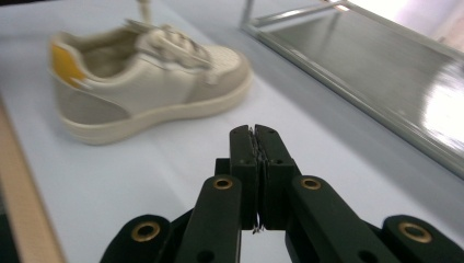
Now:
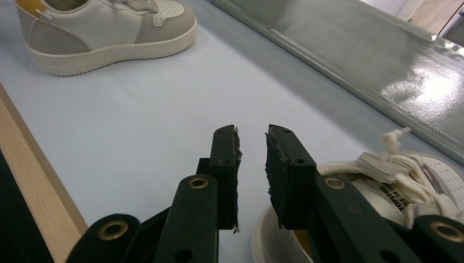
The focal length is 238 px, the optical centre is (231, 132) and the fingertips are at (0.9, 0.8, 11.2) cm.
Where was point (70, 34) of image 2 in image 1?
[110, 103]
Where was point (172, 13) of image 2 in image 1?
[226, 66]
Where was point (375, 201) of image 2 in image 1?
out of view
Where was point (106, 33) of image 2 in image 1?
[152, 97]
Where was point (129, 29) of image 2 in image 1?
[179, 89]
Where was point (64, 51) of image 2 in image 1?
[102, 120]
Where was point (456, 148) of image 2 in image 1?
out of view
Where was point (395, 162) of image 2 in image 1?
out of view
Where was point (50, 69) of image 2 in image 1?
[85, 139]
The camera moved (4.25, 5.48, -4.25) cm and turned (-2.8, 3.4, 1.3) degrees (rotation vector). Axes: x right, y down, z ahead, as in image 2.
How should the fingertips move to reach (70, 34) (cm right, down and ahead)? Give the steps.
Same point in image 1: (110, 103)
Lens distortion: small
Corrected for the turn = (110, 103) rotated by (2.8, -3.4, -1.3) degrees = (90, 93)
Disparity in y = 93 − 34 = 59 px
Pixels from centre = 93 − 132 = -39 px
Depth = (focal length × move down − pixels from centre × move ahead) ÷ disparity = (238 × 5.48 − (-39) × (-4.25)) ÷ 59 = (1304.24 − 165.75) ÷ 59 = 1138.49 ÷ 59 = 19.3 cm
Right of the camera = (x − centre x) × depth ÷ focal length = (70 − 231) × 19.3 ÷ 238 = -13.1 cm
Down from the camera = (y − centre y) × depth ÷ focal length = (34 − 132) × 19.3 ÷ 238 = -7.9 cm
Offset = (right, down, depth) − fingertips = (-13.1, -7.9, 19.3) − (0.9, 0.8, 11.2) = (-14.0, -8.7, 8.1) cm
Would closing now pinch that exact spot? no
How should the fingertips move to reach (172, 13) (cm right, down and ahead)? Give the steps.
Same point in image 1: (226, 66)
Lens distortion: small
Corrected for the turn = (226, 66) rotated by (2.8, -3.4, -1.3) degrees = (210, 53)
Disparity in y = 53 − 13 = 40 px
Pixels from centre = 53 − 132 = -79 px
Depth = (focal length × move down − pixels from centre × move ahead) ÷ disparity = (238 × 5.48 − (-79) × (-4.25)) ÷ 40 = (1304.24 − 335.75) ÷ 40 = 968.49 ÷ 40 = 24.2 cm
Right of the camera = (x − centre x) × depth ÷ focal length = (172 − 231) × 24.2 ÷ 238 = -6.0 cm
Down from the camera = (y − centre y) × depth ÷ focal length = (13 − 132) × 24.2 ÷ 238 = -12.1 cm
Offset = (right, down, depth) − fingertips = (-6.0, -12.1, 24.2) − (0.9, 0.8, 11.2) = (-6.9, -12.9, 13.0) cm
Would closing now pinch that exact spot? no
